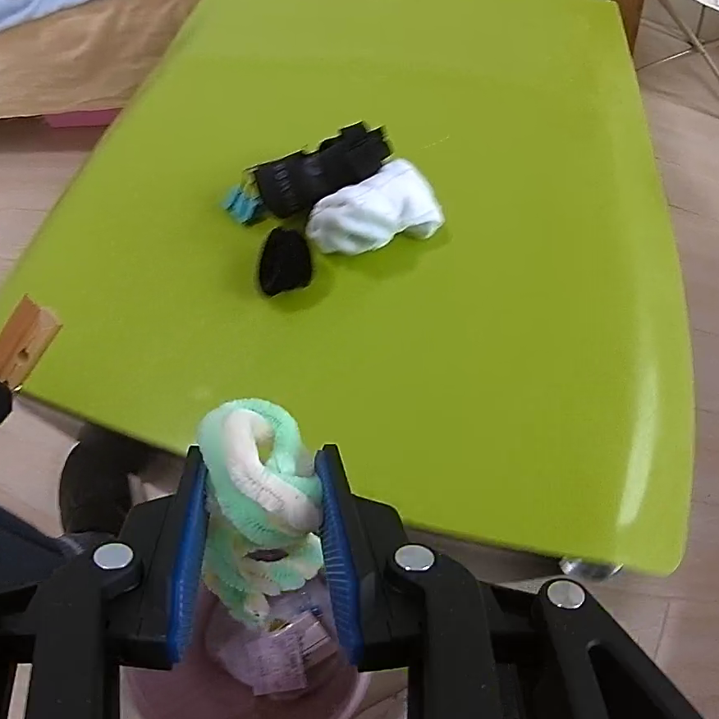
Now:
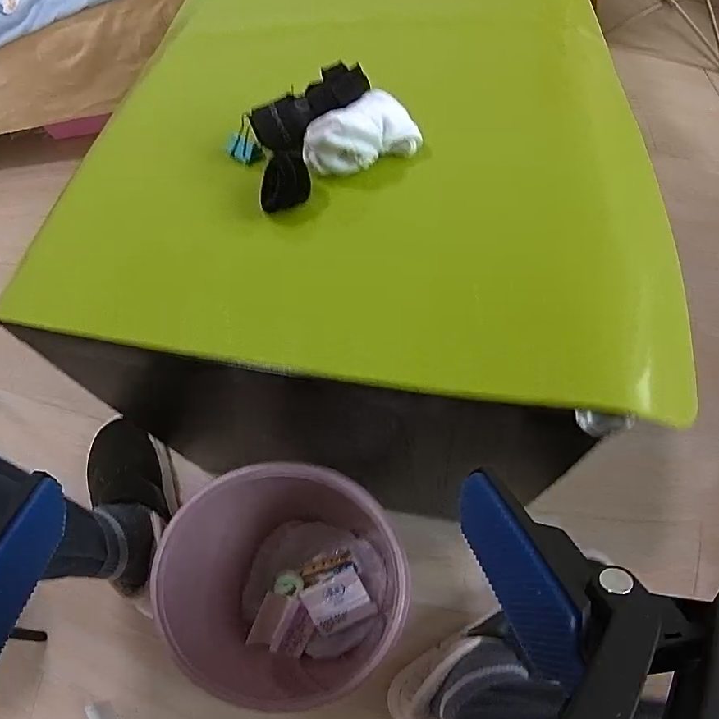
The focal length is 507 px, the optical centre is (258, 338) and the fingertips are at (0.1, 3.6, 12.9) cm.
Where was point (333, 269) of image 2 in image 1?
[330, 372]
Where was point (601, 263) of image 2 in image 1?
[614, 392]
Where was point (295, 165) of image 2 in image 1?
[298, 244]
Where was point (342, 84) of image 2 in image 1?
[360, 151]
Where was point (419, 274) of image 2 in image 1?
[422, 389]
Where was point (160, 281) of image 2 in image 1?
[142, 358]
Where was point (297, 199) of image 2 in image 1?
[298, 283]
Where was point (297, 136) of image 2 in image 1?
[304, 206]
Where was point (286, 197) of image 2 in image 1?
[286, 280]
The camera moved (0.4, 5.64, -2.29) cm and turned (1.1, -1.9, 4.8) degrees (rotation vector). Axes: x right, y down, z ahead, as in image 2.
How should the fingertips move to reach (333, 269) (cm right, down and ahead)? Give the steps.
In image 1: (330, 372)
Lens distortion: small
With the camera's turn undone = (330, 372) rotated by (-1.1, 1.9, -4.8) degrees = (350, 375)
Shift in y = 375 - 269 = 106 px
Pixels from centre = 375 - 338 = 37 px
Depth = (focal length * move down - pixels from centre * move ahead) / shift = (507 * 5.64 - 37 * (-2.29)) / 106 = (2859.48 - (-84.73)) / 106 = 2944.21 / 106 = 27.8 cm
Right of the camera = (x - centre x) * depth / focal length = (333 - 258) * 27.8 / 507 = 4.1 cm
Down from the camera = (y - centre y) * depth / focal length = (269 - 338) * 27.8 / 507 = -3.8 cm
Offset = (right, down, depth) - fingertips = (4.1, -3.8, 27.8) - (0.1, 3.6, 12.9) = (4.0, -7.4, 14.9) cm
Would the fingertips close on that exact spot? no
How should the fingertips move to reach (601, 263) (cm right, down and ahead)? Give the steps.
In image 1: (614, 392)
Lens distortion: too large to triangulate
Depth by eye ≈ 22.8 cm
Right of the camera ≈ 18.7 cm
Down from the camera ≈ -4.1 cm
Offset = (right, down, depth) - fingertips = (18.7, -4.1, 22.8) - (0.1, 3.6, 12.9) = (18.6, -7.7, 9.9) cm
Would the fingertips close on that exact spot? no
